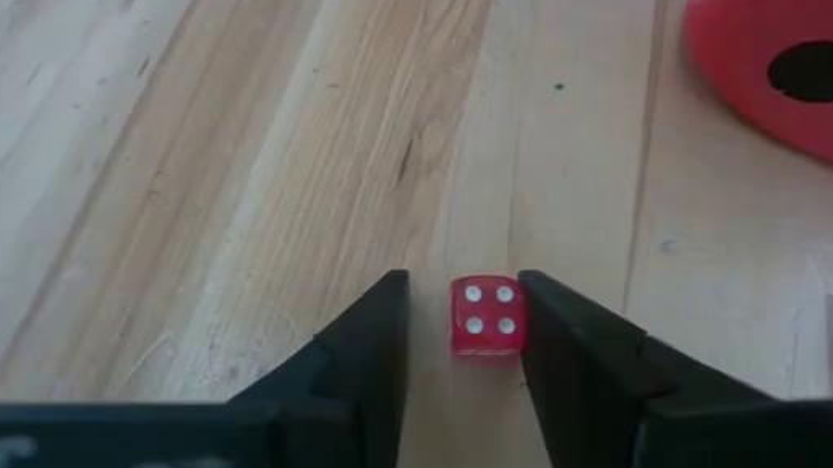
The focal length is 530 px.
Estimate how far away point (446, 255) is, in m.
0.114
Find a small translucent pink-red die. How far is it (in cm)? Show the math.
Location: (486, 314)
Edge pixels: (487, 276), (487, 355)
Size in the image = 355 − 276 = 79 px
Actual size ≈ 1.5 cm
Distance = focal length × actual size ÷ size in the image = 530 × 1.5 ÷ 79 = 10.1 cm
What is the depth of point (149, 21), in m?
0.133
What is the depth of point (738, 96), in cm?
12.1
